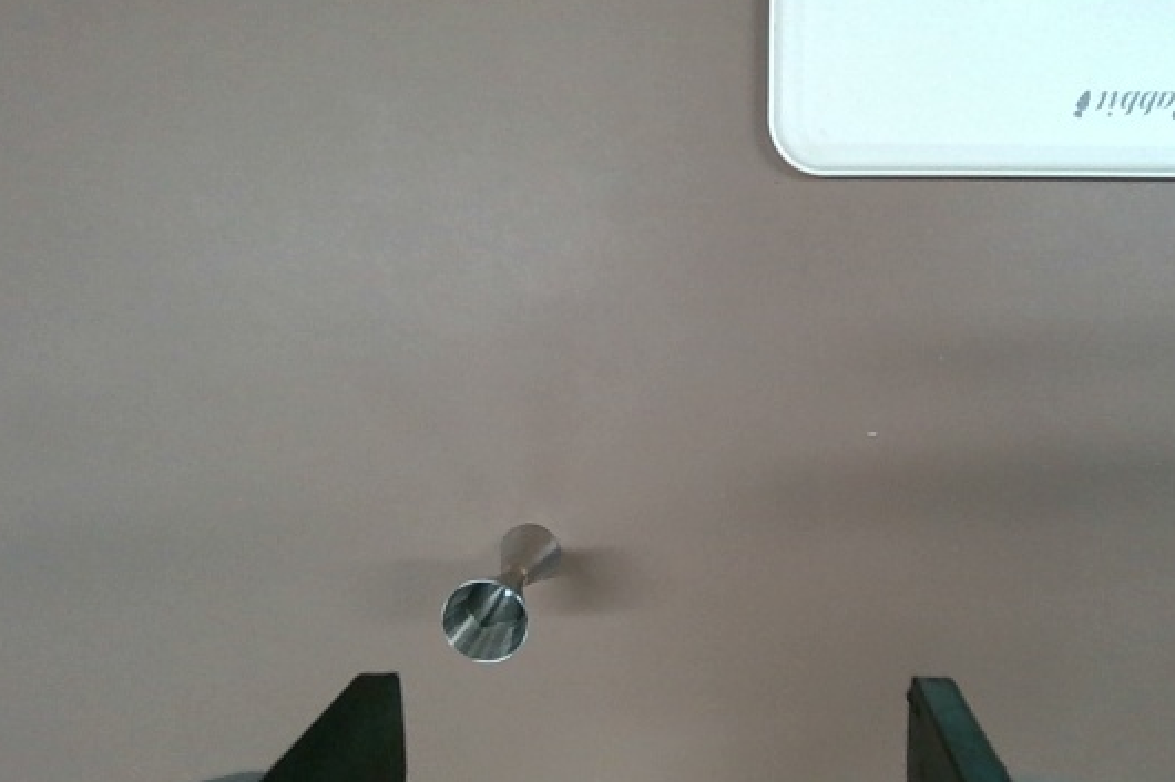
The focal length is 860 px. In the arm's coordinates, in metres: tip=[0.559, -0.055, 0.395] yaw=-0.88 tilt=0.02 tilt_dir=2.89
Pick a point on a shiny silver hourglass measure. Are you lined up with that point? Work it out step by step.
Shiny silver hourglass measure: pixel (484, 614)
Going straight down, the gripper lands at: (706, 436)
Offset right in the picture ≈ -0.121 m
Offset up in the picture ≈ -0.084 m
Picture right, in the arm's axes = (cos(yaw), sin(yaw)) = (cos(-0.88), sin(-0.88)) = (0.637, -0.771)
Picture up, in the arm's axes = (-sin(yaw), cos(yaw)) = (0.771, 0.637)
Move = offset right * picture right + offset up * picture up = -0.121 * (0.637, -0.771) + (-0.084) * (0.771, 0.637) = (-0.142, 0.040) m
Target = tip + move = (0.559, -0.055) + (-0.142, 0.040) = (0.417, -0.015) m
Length of the move = sqrt((-0.142)^2 + 0.040^2) = 0.148 m
Lined up (within 0.02 m)? 0.148 >= 0.02, so no
